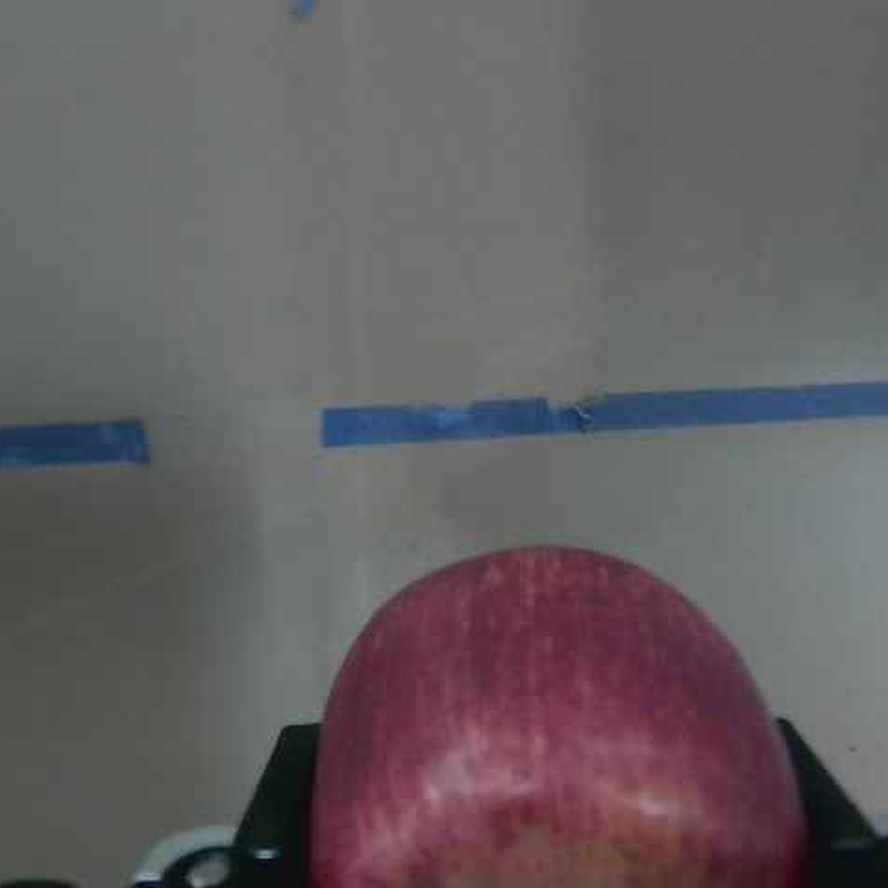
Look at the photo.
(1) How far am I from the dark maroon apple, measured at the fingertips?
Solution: Approximately 24 millimetres.
